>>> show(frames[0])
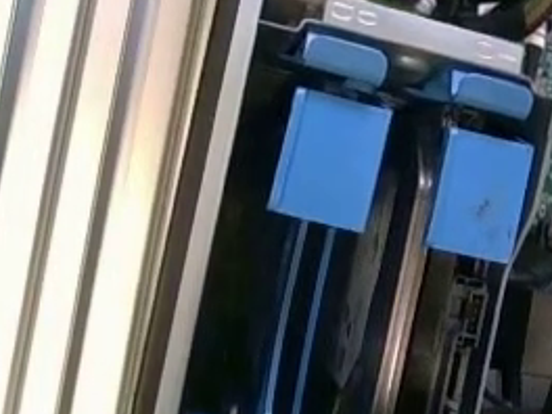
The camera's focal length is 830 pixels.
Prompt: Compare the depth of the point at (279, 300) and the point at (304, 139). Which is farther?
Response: The point at (279, 300)

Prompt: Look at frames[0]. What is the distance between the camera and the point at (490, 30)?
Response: Approximately 24.4 cm

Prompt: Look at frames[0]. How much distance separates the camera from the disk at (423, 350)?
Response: Approximately 17.9 cm

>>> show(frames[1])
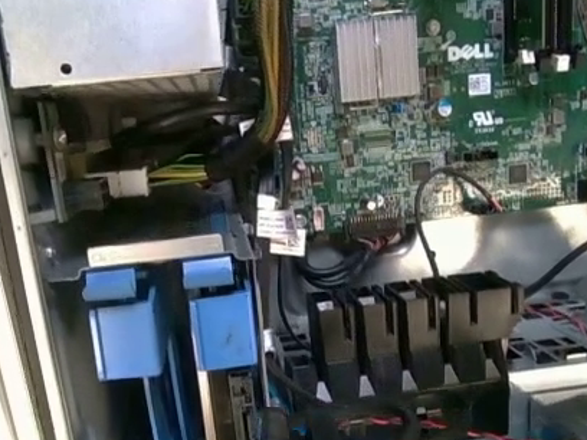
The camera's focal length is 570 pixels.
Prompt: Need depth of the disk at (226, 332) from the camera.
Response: Approximately 19.3 cm

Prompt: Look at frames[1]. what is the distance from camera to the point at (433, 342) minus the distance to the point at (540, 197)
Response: Approximately -7.7 cm

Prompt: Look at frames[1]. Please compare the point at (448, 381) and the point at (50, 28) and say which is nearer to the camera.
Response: The point at (50, 28)

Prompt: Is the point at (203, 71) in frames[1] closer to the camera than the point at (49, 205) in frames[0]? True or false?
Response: True

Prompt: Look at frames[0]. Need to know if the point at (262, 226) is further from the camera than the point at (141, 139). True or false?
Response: False

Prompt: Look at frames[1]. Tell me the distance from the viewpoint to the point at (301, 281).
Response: Approximately 33.6 cm

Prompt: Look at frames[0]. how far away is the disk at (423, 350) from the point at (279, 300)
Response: Approximately 3.8 cm

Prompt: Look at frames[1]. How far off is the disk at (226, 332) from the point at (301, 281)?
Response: Approximately 14.6 cm

